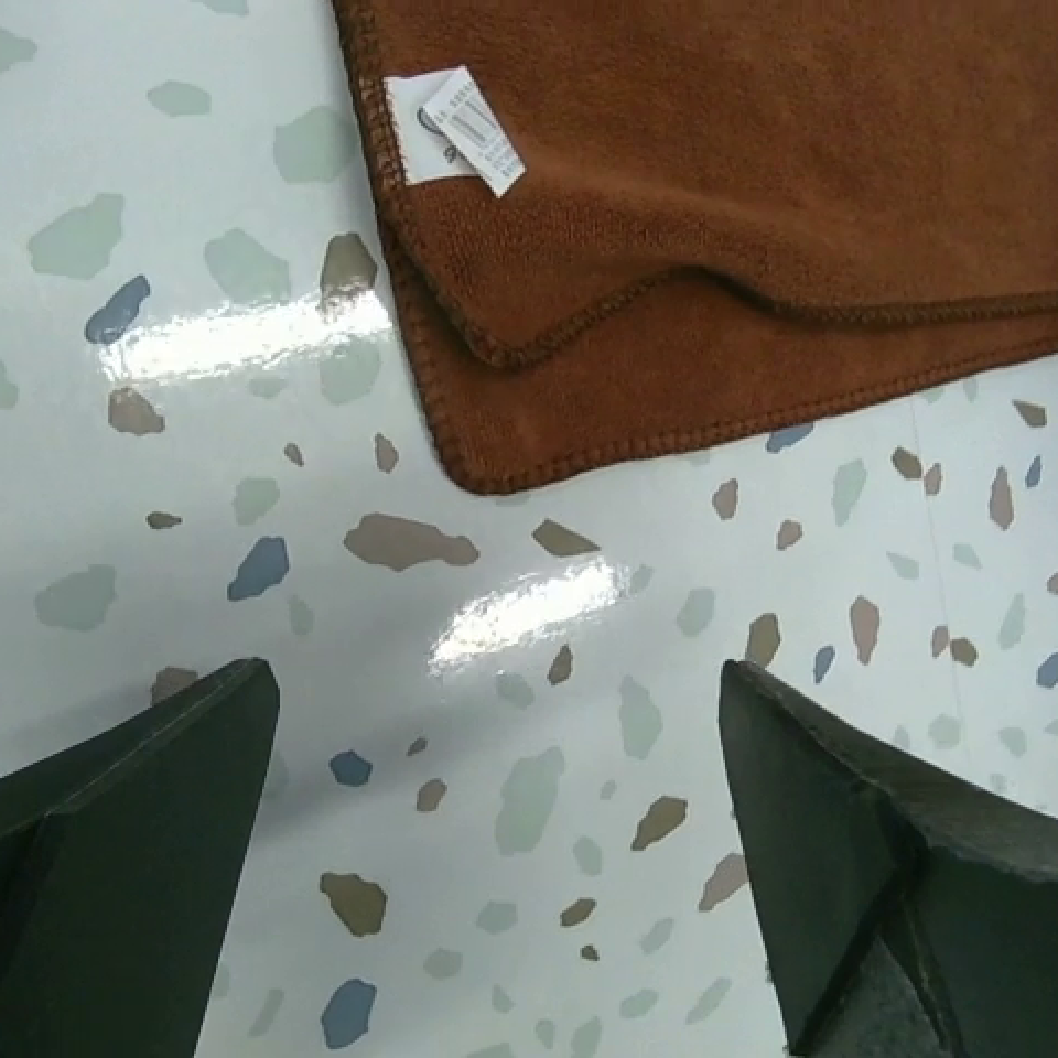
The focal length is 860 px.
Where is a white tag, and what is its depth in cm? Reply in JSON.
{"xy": [461, 111], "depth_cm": 17.8}
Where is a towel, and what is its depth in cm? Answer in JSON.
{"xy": [787, 210], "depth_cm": 23.1}
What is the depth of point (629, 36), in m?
0.207
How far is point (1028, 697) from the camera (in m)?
0.295
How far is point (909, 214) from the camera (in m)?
0.251
